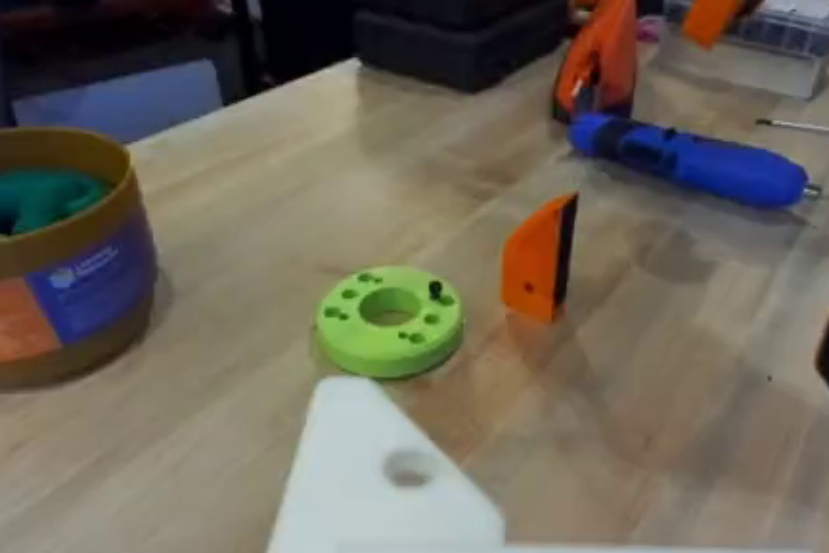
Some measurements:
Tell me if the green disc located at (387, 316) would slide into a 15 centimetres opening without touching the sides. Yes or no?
Yes.
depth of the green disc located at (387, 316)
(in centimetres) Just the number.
44.7
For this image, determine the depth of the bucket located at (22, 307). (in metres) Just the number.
0.349
